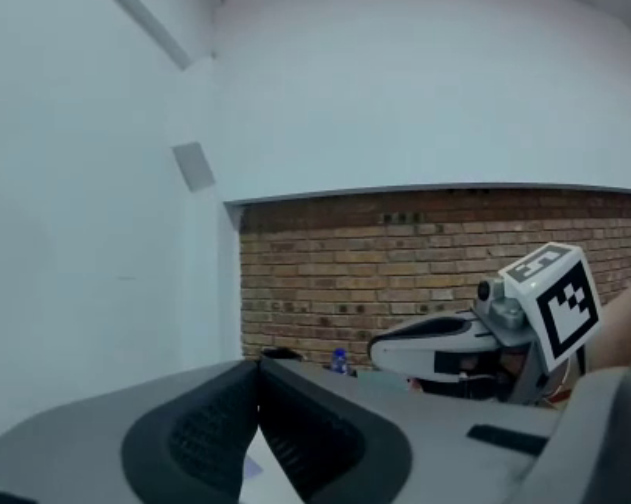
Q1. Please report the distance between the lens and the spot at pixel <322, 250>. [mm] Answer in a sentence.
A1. The distance from the camera to the spot at pixel <322, 250> is 1225 mm.

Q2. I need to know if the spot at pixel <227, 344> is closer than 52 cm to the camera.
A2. no

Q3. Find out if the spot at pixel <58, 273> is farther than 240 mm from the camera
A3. yes

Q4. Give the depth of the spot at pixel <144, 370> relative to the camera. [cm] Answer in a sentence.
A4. From the viewpoint of this photo, the spot at pixel <144, 370> is 70.3 cm away.

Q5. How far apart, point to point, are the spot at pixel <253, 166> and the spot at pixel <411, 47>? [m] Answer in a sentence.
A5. The distance of the spot at pixel <253, 166> from the spot at pixel <411, 47> is about 1.128 m.

